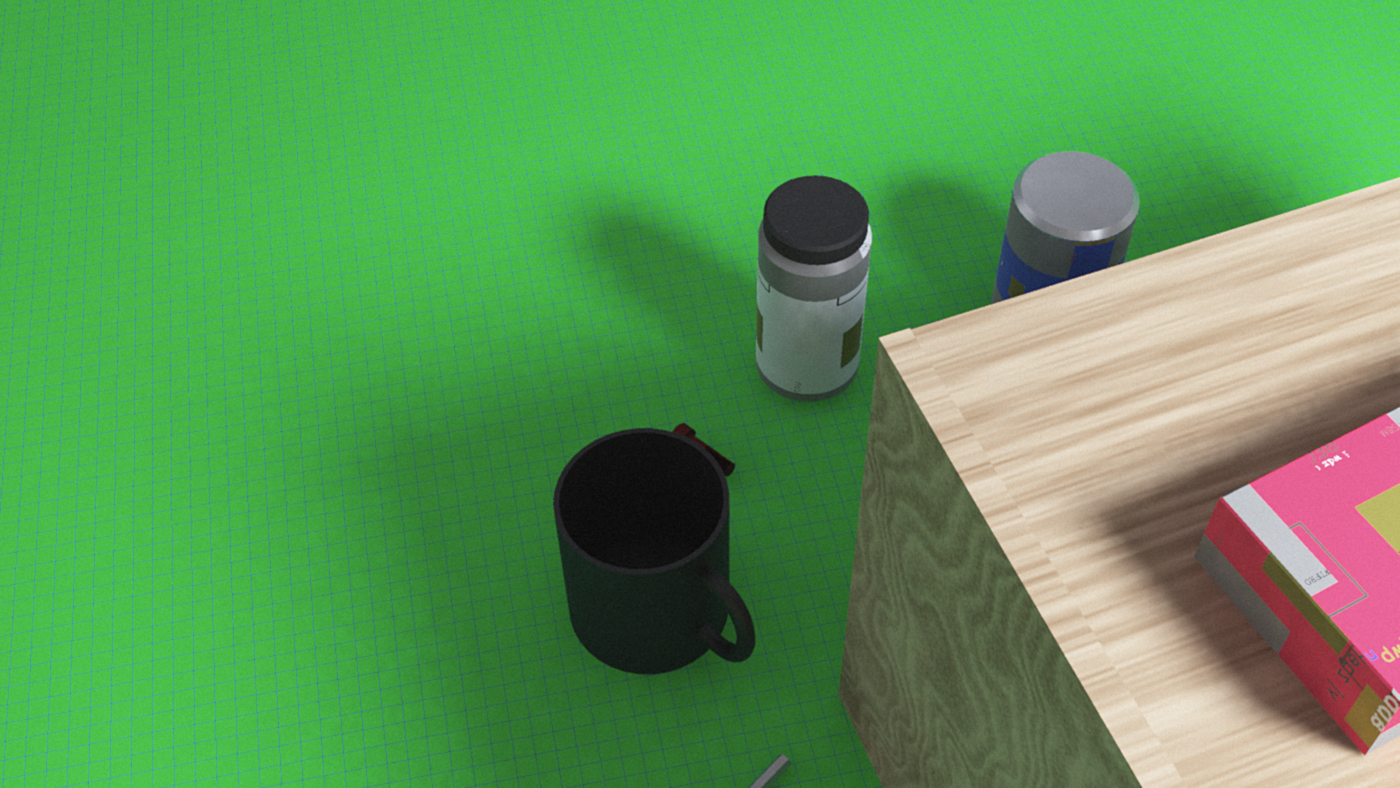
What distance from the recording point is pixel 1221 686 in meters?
0.55

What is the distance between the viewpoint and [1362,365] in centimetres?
63.8

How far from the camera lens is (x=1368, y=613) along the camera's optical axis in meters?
0.53

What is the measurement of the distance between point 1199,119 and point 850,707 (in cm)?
53.8

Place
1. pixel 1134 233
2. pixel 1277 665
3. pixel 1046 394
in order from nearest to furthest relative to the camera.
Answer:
pixel 1277 665
pixel 1046 394
pixel 1134 233

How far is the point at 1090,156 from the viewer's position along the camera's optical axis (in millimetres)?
984

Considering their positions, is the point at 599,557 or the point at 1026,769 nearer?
the point at 1026,769

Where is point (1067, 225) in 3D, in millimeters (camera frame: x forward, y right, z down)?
(949, 213, -98)

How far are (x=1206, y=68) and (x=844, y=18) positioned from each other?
10.53 inches

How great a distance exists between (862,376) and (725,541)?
21.4 centimetres

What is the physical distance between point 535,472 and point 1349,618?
21.70 inches

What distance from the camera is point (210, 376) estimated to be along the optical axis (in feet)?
3.38

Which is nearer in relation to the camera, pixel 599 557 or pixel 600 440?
pixel 600 440

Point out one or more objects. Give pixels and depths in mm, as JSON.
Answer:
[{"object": "can", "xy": [1064, 222], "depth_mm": 951}, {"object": "jar", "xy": [811, 287], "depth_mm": 921}]

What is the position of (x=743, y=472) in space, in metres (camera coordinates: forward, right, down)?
(0.980, 0.026, 0.047)

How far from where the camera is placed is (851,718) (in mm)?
877

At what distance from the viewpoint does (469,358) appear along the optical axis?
103.6 centimetres

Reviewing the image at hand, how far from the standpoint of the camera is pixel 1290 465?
0.56 metres
